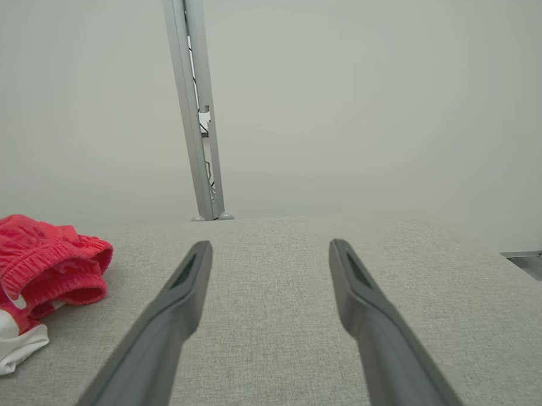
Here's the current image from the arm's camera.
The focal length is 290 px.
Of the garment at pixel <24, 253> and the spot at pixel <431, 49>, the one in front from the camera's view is the garment at pixel <24, 253>.
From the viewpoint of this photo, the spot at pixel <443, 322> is 9.5 in away.
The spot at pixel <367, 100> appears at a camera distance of 25.7 in.
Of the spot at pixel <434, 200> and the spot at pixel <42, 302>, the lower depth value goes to the spot at pixel <42, 302>.
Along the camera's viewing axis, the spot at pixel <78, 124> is 24.9 in out.
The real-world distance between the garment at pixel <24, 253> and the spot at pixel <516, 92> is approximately 35.1 in.
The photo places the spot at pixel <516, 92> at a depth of 25.7 in.
